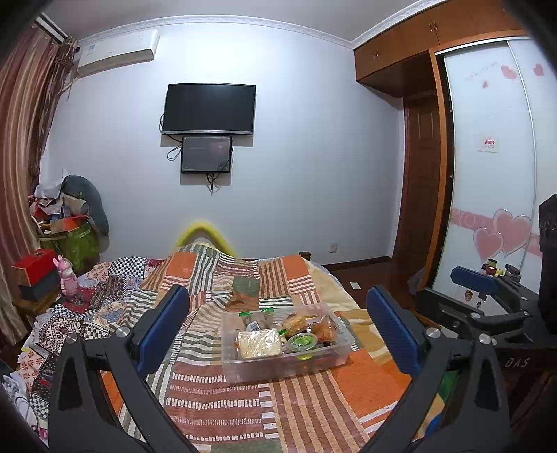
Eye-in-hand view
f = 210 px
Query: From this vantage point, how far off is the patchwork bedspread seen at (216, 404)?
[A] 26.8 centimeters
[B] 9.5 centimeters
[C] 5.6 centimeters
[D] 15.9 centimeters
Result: [A] 26.8 centimeters
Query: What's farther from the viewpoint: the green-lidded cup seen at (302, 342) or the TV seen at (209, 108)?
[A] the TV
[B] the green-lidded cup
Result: [A] the TV
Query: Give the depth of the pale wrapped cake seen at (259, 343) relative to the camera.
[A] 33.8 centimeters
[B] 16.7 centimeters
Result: [A] 33.8 centimeters
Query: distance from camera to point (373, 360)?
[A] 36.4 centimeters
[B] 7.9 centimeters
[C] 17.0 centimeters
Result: [A] 36.4 centimeters
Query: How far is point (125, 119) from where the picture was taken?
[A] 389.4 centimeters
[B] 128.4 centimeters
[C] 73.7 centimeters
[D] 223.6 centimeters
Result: [B] 128.4 centimeters
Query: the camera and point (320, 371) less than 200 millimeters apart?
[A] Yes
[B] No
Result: [B] No
